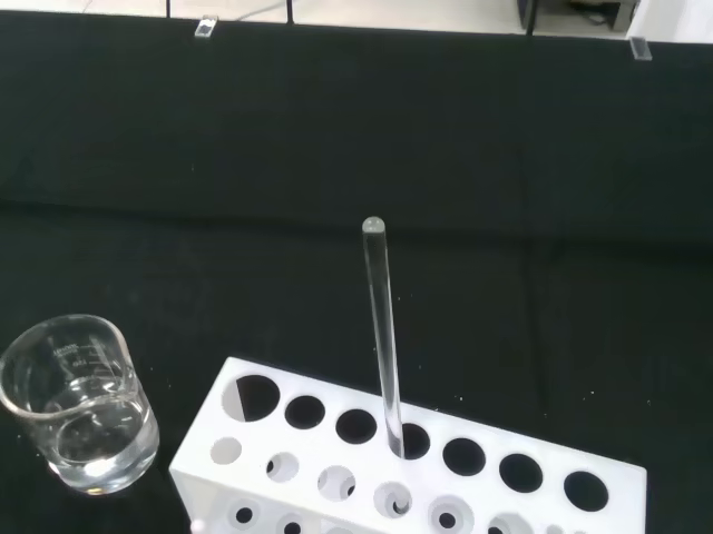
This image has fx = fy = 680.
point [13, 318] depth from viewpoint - 508 mm
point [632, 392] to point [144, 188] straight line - 430 mm
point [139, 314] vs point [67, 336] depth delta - 113 mm
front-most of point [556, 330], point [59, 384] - Point [59, 384]
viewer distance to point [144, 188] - 606 mm
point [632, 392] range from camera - 469 mm
